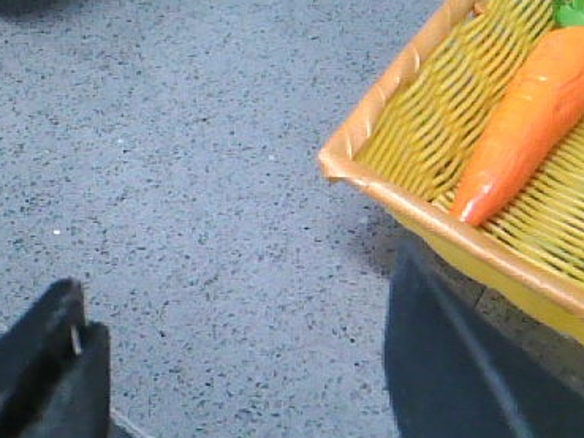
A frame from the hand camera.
How far does the toy carrot sit to either side of the jaws in cm?
15.6 centimetres to the right
how much further does the gripper need to advance to be level with the toy carrot
Give it in cm.
approx. 26.4 centimetres
